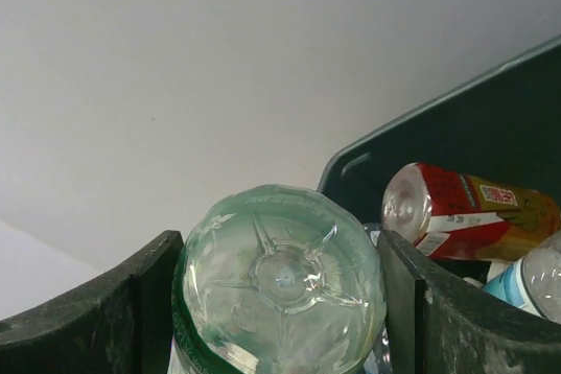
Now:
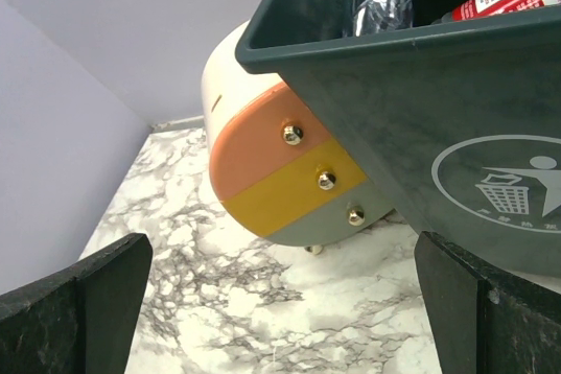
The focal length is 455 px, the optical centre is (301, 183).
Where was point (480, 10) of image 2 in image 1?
hidden
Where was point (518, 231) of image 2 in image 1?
out of view
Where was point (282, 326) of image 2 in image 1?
out of view
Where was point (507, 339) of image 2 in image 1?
on the gripper
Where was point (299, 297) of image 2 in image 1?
out of view
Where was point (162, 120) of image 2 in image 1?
hidden
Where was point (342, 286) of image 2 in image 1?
out of view
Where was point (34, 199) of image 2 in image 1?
out of view
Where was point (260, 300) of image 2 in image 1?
out of view
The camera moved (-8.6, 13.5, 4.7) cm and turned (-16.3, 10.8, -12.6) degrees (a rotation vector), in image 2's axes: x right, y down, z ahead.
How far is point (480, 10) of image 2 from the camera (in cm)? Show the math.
Same point in image 1: hidden, so can't triangulate
Estimated depth ≈ 28.6 cm
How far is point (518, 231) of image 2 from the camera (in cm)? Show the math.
Same point in image 1: out of view, so can't triangulate
Estimated depth ≈ 36.6 cm
